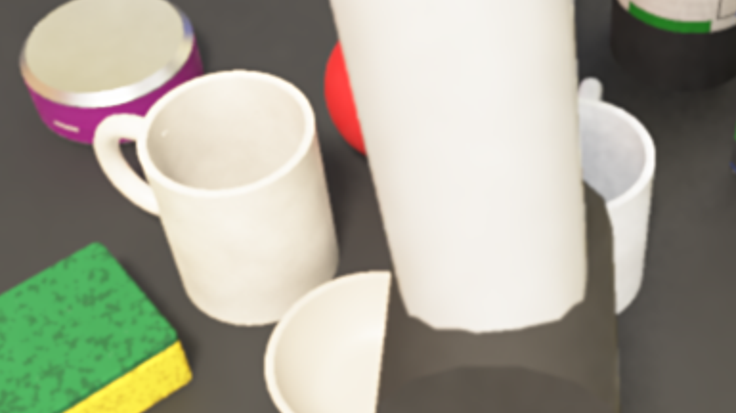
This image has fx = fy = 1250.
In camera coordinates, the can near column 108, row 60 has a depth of 63.6 centimeters.
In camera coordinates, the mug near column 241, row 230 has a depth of 51.6 centimeters.
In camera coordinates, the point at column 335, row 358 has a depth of 54.1 centimeters.
